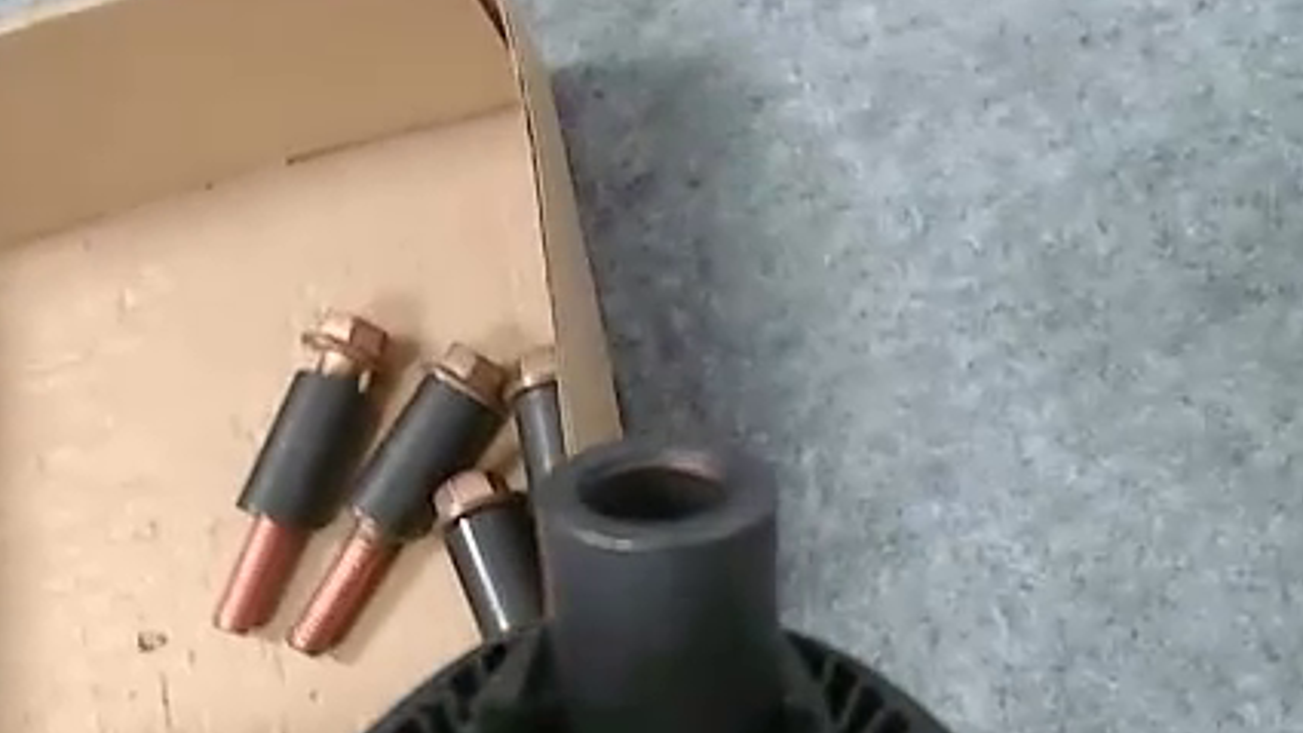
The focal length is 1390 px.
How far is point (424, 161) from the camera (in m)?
0.34
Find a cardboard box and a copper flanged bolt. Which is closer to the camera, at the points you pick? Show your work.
Cardboard box: at (78, 225), depth: about 35.7 cm
Copper flanged bolt: at (317, 440), depth: about 30.6 cm
Depths: 30.6 < 35.7
Answer: copper flanged bolt
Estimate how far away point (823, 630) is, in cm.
28.6
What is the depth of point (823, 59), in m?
0.33
